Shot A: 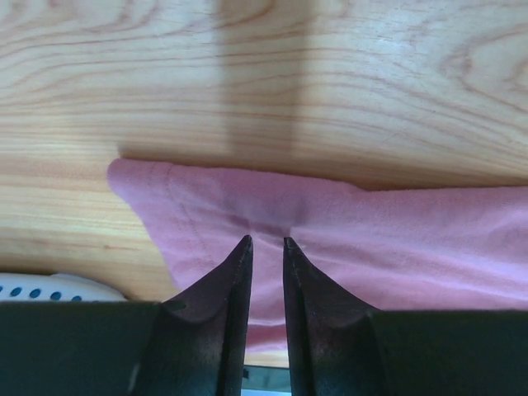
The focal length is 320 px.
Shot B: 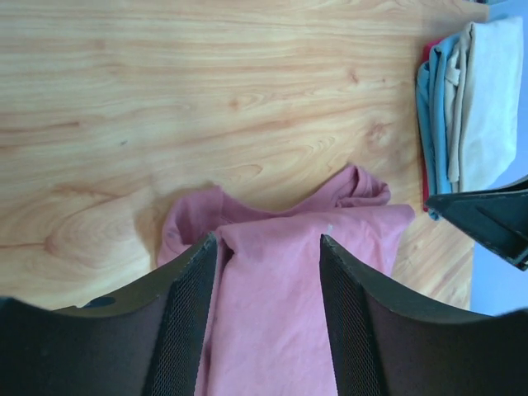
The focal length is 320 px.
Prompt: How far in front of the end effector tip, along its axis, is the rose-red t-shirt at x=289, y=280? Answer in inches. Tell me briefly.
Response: 0.9 inches or so.

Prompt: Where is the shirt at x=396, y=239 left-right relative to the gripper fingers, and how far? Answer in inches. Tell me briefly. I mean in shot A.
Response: Looks like 2.0 inches right.

